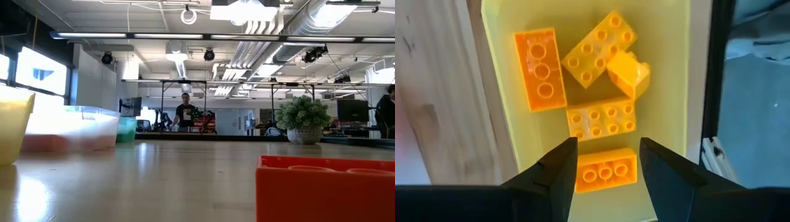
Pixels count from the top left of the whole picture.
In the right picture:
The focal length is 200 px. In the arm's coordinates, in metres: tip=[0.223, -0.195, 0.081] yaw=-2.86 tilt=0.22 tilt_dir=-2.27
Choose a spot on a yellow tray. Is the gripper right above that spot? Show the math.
Yellow tray: pixel (504, 92)
Going straight down, the gripper lands at: (590, 116)
Offset right in the picture ≈ -0.079 m
Offset up in the picture ≈ 0.020 m
Picture right, in the arm's axes = (cos(yaw), sin(yaw)) = (cos(-2.86), sin(-2.86)) = (-0.961, -0.278)
Picture up, in the arm's axes = (-sin(yaw), cos(yaw)) = (0.278, -0.961)
Move = offset right · picture right + offset up · picture up = -0.079 · (-0.961, -0.278) + 0.020 · (0.278, -0.961) = (0.081, 0.003) m
Target = tip + move = (0.223, -0.195) + (0.081, 0.003) = (0.304, -0.192) m
Length of the move = √(0.081² + 0.003²) = 0.081 m
Lined up (within 0.02 m)? 0.081 ≥ 0.02, so no
